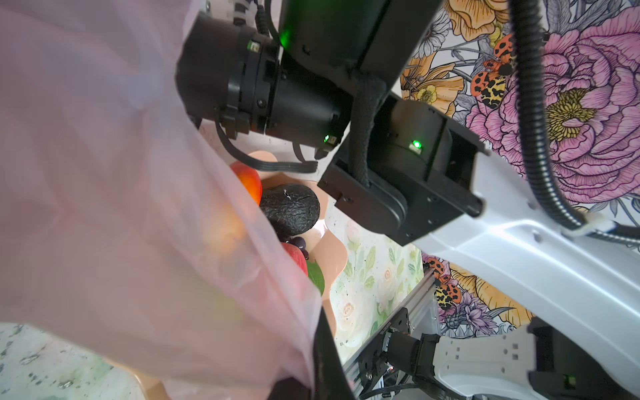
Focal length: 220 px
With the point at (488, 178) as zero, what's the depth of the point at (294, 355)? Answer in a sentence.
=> My estimate is -5.7 centimetres.
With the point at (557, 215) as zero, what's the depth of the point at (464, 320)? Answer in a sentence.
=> My estimate is 56.7 centimetres.
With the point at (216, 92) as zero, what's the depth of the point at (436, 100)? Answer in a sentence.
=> My estimate is 52.0 centimetres.
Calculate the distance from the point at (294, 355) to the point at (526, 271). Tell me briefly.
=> Estimated: 13.3 centimetres.
